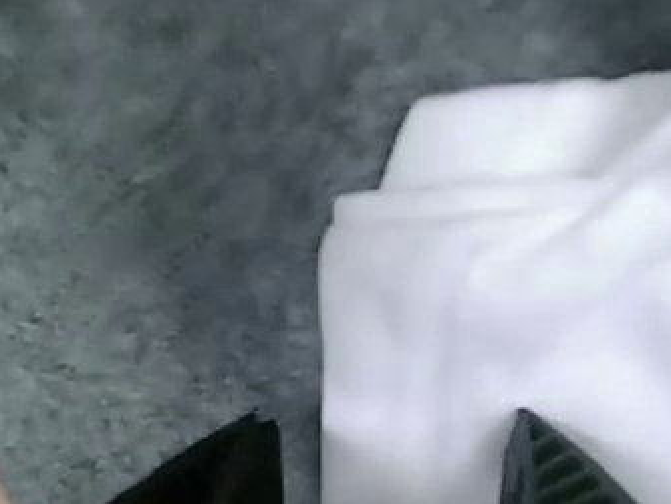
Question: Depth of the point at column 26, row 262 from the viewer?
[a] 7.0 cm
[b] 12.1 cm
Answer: b

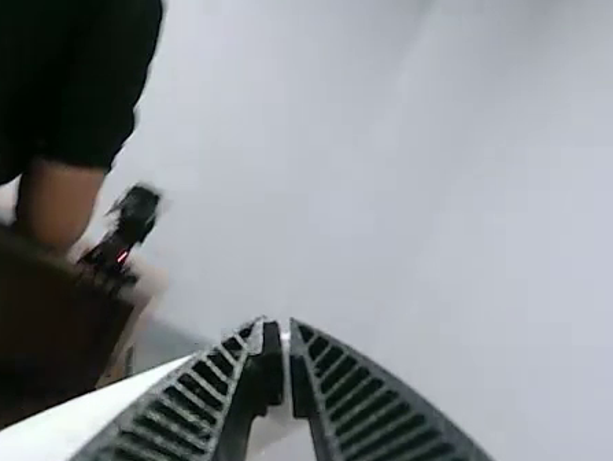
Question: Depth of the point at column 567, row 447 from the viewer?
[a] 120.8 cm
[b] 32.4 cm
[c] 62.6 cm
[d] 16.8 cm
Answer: c

